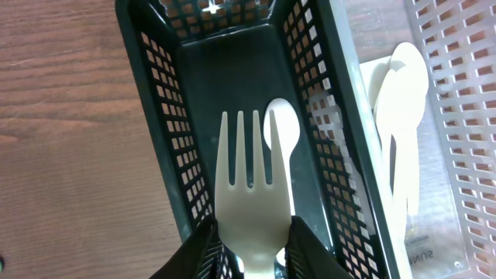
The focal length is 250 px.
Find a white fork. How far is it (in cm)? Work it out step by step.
Location: (252, 208)
Edge pixels: (215, 197), (287, 193)
Size in pixels = sqrt((287 - 215)**2 + (197 - 193)**2) = 72 px
Actual size ~ 2.6 cm
Distance = focal length * actual size / size in pixels = 250 * 2.6 / 72 = 9.0 cm
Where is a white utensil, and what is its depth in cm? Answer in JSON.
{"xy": [287, 118], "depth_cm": 23.6}
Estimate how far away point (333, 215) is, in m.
0.230
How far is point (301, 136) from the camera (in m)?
0.241
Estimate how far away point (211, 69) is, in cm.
23.3
